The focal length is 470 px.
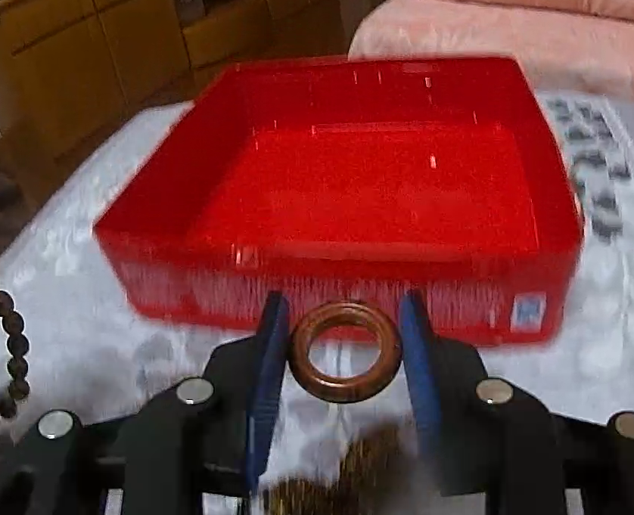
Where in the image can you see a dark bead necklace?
[336,491]

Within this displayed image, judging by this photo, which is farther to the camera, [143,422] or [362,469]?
[362,469]

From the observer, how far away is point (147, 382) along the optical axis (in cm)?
23.7

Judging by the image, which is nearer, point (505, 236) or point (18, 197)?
point (505, 236)

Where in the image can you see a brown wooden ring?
[345, 363]

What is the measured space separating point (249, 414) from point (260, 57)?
2106mm

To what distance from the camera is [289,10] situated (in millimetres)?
2250

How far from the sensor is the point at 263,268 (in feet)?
0.682

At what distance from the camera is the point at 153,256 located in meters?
0.222

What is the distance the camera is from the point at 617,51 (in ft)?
1.976

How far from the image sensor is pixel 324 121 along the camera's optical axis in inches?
15.58

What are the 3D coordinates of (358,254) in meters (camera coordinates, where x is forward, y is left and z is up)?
(0.190, -0.017, 0.001)

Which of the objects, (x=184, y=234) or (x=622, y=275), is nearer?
(x=622, y=275)

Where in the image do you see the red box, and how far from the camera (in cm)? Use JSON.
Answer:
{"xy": [343, 197], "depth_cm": 33.1}

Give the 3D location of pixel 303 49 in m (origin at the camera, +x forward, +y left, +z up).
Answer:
(1.972, 0.068, 0.942)

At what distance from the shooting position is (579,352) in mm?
204

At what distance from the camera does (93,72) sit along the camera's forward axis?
1459 mm

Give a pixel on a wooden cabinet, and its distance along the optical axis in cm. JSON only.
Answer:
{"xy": [147, 15], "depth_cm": 155.0}

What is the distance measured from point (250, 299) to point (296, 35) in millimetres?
2220

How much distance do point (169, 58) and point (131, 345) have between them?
5.809 feet

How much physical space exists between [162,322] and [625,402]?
25.2cm
